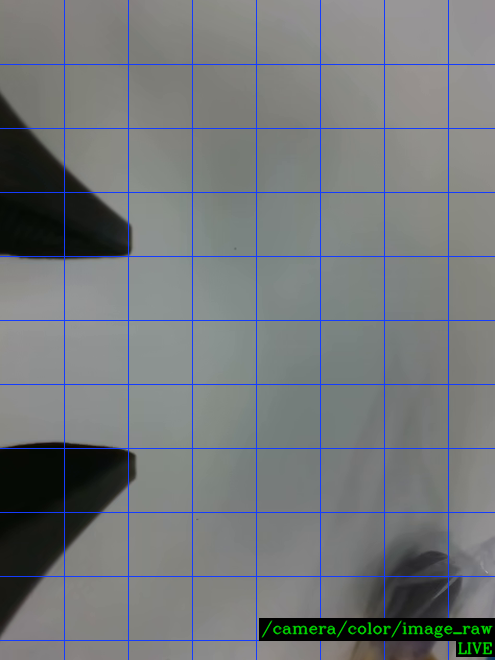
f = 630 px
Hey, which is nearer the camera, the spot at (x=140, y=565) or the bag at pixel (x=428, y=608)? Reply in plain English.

From the camera's viewpoint, the closer of the spot at (x=140, y=565) and the bag at pixel (x=428, y=608) is the spot at (x=140, y=565).

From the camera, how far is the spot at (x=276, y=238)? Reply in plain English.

The estimated depth of the spot at (x=276, y=238) from the camera is 421 mm.

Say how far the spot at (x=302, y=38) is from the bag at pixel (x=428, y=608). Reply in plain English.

The straight-line distance between the spot at (x=302, y=38) and the bag at pixel (x=428, y=608) is 433 mm.

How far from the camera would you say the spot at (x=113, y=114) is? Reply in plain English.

Looking through the camera, the spot at (x=113, y=114) is about 348 mm away.

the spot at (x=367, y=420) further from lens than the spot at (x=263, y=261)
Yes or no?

Yes.

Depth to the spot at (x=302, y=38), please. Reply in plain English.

Relative to the camera, the spot at (x=302, y=38) sits at a depth of 431 mm.

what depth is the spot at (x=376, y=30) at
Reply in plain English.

The scene depth at the spot at (x=376, y=30) is 475 mm.

